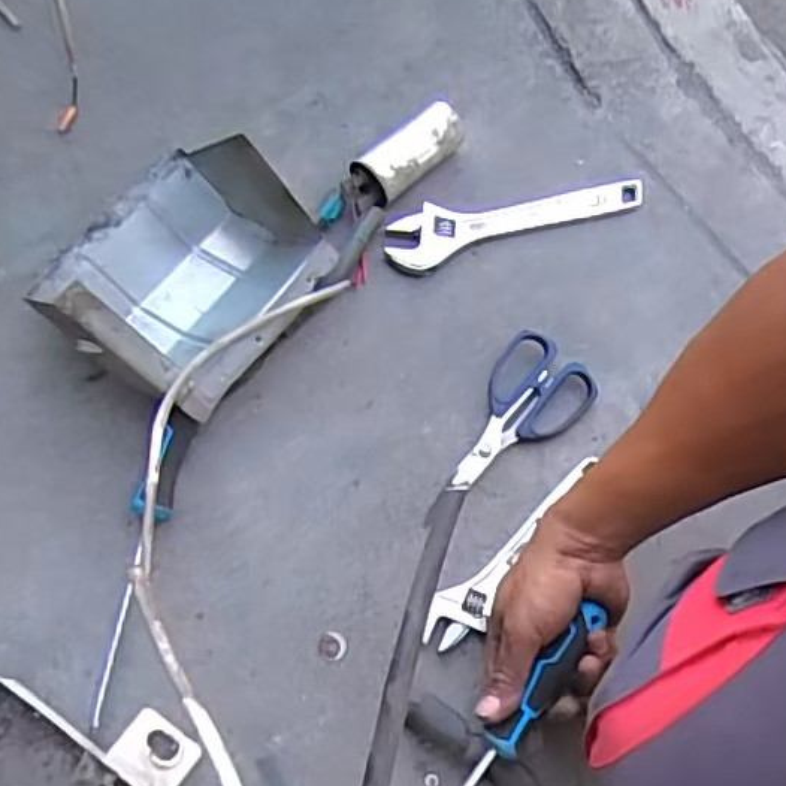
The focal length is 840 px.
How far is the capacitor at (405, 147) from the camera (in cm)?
73.2
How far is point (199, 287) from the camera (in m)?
0.584
